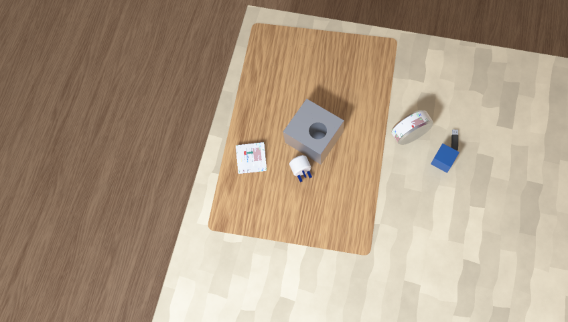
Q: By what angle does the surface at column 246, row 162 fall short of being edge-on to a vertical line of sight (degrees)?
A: 75°
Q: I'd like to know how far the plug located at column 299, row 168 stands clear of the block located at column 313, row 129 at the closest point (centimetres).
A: 0.8 cm
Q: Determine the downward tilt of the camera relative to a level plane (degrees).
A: 71°
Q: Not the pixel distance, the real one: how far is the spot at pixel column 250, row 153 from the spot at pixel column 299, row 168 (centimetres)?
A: 12.0 cm
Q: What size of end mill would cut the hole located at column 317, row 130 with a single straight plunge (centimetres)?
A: 3.8 cm
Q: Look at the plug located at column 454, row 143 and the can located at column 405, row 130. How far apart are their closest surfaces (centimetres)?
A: 5.4 cm
